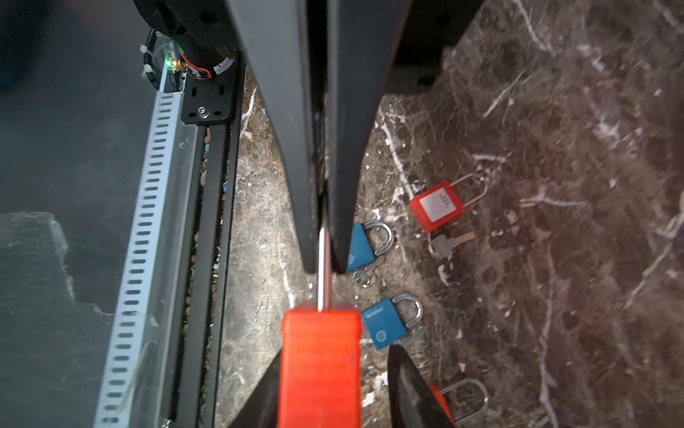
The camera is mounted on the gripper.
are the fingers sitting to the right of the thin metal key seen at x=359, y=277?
No.
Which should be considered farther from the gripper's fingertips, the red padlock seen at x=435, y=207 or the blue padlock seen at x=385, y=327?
The red padlock.
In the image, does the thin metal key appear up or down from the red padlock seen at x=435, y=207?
Down.
